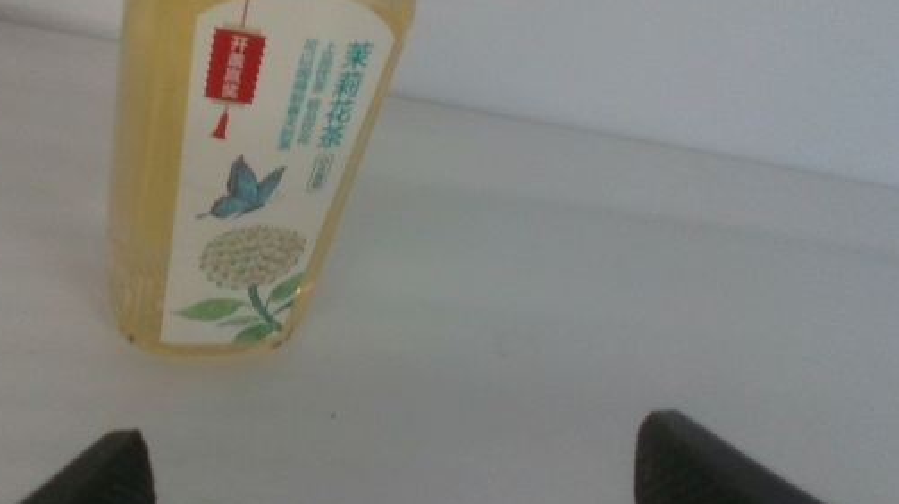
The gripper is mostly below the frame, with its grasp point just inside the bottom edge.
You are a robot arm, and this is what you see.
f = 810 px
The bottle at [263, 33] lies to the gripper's left.
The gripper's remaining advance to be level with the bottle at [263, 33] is 8 centimeters.
